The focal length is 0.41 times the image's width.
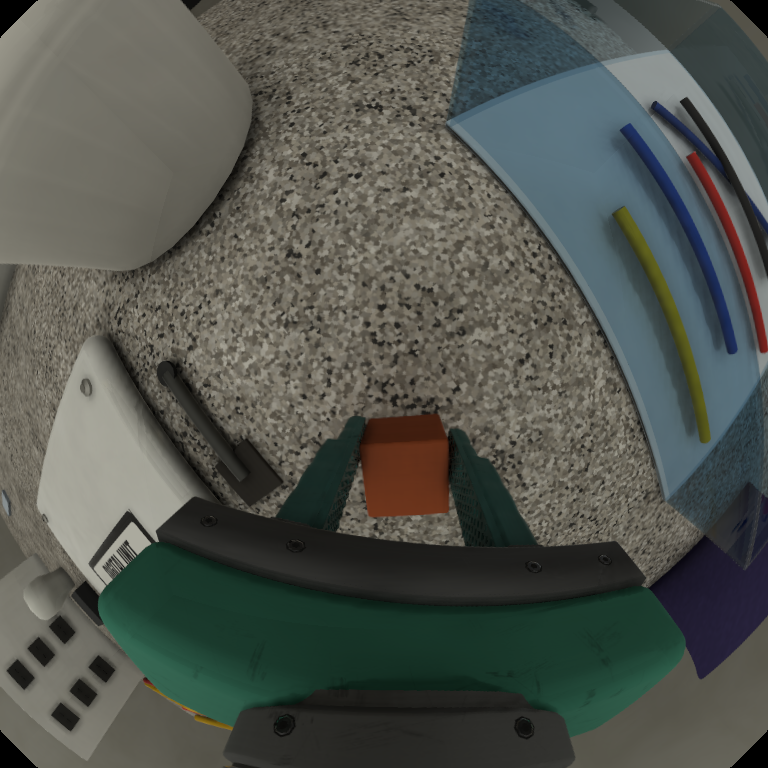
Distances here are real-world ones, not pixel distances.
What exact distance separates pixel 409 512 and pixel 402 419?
0.204ft

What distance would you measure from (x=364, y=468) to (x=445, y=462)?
46 millimetres

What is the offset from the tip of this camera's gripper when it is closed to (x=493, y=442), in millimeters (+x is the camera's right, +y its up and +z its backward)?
(82, -15, -55)

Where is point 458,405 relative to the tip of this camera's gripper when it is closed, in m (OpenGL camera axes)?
(0.048, 0.019, -0.051)

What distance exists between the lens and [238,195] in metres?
0.230

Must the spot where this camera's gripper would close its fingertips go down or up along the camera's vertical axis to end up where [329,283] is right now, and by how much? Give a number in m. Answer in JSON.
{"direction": "up", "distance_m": 0.119}

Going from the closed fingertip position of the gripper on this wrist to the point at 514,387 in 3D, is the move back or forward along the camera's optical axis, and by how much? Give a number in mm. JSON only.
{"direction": "forward", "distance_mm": 44}

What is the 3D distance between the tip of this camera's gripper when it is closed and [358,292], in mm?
122

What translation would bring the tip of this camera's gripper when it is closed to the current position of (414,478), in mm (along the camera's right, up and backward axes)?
(3, -17, 33)

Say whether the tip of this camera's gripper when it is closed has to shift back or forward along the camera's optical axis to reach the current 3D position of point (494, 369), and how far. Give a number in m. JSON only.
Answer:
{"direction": "forward", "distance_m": 0.043}

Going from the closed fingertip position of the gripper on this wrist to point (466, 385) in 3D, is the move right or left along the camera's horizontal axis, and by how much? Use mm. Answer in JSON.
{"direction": "right", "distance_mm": 54}

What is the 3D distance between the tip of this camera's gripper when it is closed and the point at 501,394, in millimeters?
101

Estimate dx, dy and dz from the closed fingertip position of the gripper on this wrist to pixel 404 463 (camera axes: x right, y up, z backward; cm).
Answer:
(-0.3, -0.8, 3.4)

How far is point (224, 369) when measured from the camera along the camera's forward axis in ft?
0.864

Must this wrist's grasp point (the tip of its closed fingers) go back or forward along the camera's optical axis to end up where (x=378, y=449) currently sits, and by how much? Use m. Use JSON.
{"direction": "back", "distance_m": 0.035}

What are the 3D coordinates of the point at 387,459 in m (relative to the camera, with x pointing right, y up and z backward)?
(0.002, -0.042, -0.170)

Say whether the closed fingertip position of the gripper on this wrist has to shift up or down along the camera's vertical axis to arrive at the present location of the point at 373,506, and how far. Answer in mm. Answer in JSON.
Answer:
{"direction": "down", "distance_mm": 37}

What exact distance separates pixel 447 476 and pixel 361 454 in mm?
51

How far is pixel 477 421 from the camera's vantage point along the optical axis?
0.843ft

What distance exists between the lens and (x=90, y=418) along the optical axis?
0.789 feet
